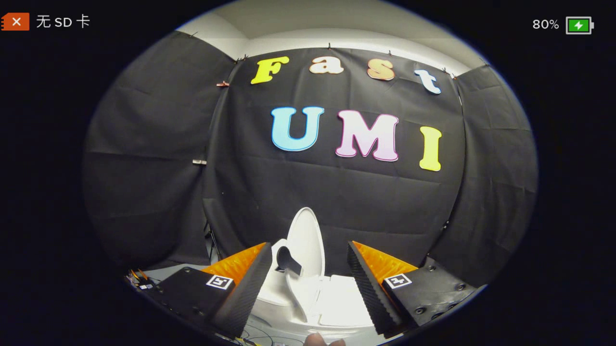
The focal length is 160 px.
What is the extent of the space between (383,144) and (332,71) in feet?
2.295

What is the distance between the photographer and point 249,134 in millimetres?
953

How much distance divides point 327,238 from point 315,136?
0.698 meters

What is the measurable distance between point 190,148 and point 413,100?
61.61 inches

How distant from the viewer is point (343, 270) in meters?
0.887

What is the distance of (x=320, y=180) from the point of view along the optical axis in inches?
34.80

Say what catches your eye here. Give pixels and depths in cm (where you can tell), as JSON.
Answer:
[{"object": "black cloth wall", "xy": [337, 202], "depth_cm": 87.1}, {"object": "white toilet", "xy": [332, 302]}]

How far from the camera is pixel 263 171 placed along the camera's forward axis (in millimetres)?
944

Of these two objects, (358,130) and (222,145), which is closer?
(358,130)

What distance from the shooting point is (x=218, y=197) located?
1.010 m

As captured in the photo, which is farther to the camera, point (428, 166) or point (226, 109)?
point (226, 109)

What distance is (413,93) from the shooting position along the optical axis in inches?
29.55

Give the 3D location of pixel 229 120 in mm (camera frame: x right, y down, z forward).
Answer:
(-609, -503, 974)

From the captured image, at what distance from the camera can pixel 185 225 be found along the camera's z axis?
820 millimetres

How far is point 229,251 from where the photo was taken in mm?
1012

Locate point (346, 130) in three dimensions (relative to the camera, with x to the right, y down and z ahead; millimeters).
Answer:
(198, -323, 849)

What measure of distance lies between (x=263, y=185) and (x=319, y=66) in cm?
106.0
